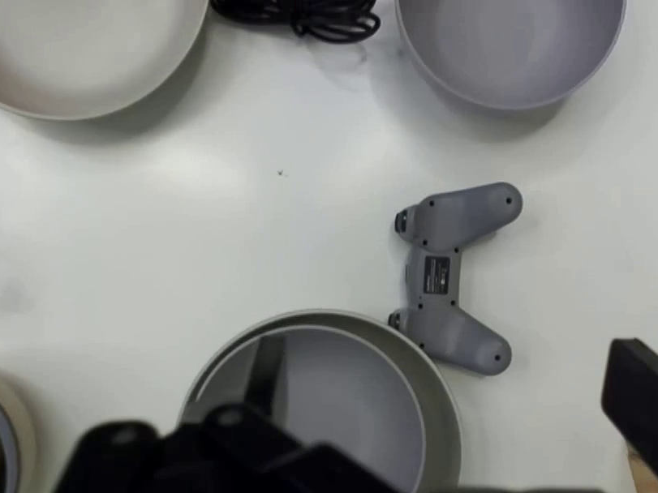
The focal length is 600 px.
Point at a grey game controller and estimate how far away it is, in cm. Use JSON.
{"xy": [459, 216], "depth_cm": 46.0}
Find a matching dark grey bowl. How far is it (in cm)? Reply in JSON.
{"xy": [506, 53], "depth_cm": 48.1}
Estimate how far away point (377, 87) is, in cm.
49.5
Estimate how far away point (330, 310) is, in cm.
44.2
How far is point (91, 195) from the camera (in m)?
0.49
